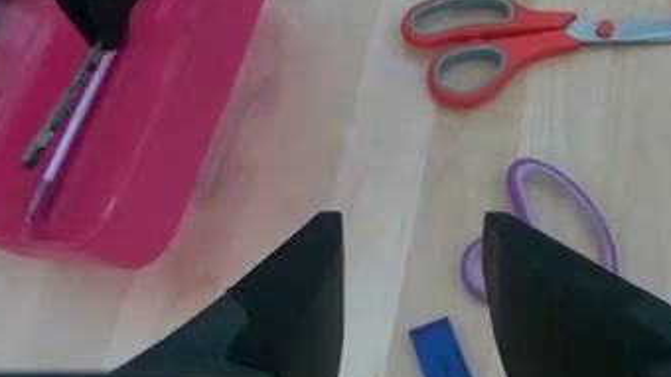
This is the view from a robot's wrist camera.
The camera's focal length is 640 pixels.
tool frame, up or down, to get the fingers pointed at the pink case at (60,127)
It's down in the gripper's frame.

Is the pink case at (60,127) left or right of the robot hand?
Pretty sure it's left.

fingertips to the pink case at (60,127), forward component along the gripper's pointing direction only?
Roughly 10.0 in.

